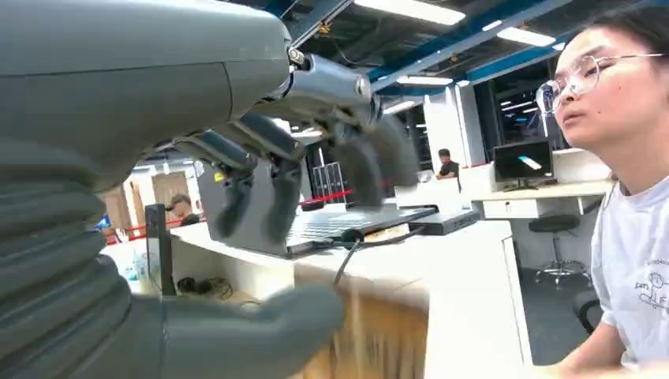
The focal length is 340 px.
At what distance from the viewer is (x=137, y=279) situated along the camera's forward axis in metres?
1.407

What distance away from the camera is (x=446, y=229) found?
1.375 ft
